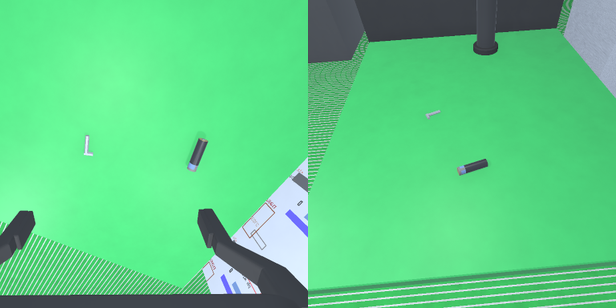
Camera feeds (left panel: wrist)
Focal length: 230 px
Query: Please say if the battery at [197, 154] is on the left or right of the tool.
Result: Right
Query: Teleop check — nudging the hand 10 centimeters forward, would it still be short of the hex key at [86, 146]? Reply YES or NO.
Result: YES
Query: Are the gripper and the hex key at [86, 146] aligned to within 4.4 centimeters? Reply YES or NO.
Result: NO
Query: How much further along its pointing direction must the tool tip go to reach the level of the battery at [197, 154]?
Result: 27.7 centimeters
